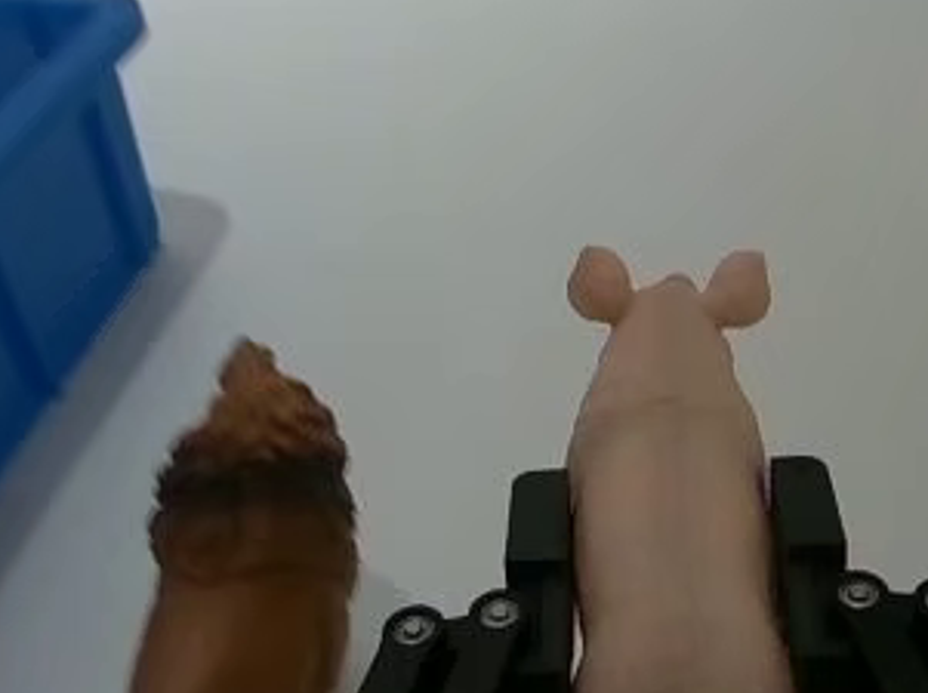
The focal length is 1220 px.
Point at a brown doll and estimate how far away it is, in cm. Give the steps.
Position in the image: (242, 654)
Edges: (146, 630), (334, 677)
Apparent size = sqrt((334 - 146)^2 + (677 - 630)^2) = 194 px
Physical size: about 3.1 cm
Distance = focal length * physical size / apparent size = 1220 * 3.1 / 194 = 19.5 cm
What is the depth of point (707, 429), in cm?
16.2
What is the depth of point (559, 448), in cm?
28.2
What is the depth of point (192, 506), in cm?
19.4
